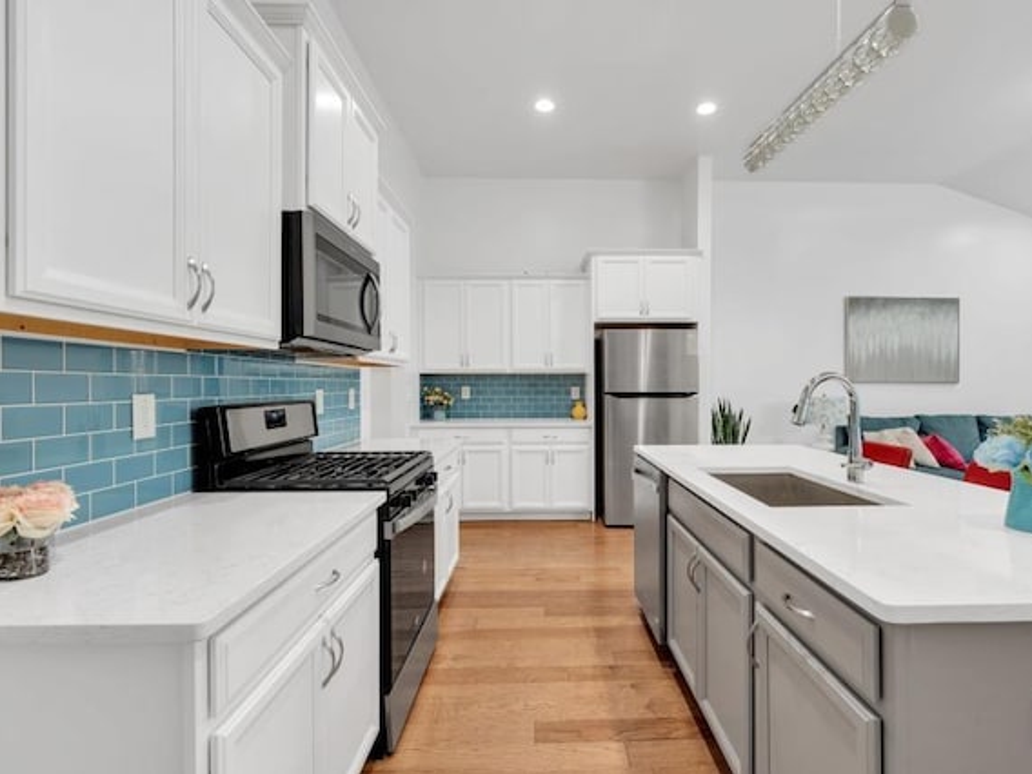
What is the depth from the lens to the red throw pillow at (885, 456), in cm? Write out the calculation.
Opposite edges: (862, 450), (912, 458)
Real span parallel to the image plane ~ 26.8 cm
Apparent span = sqrt((912 - 862)**2 + (458 - 450)**2) = 51 px
Focal length ~ 570 px
Depth = focal length * real span / apparent span = 570 * 26.8 / 51 = 299.5 cm
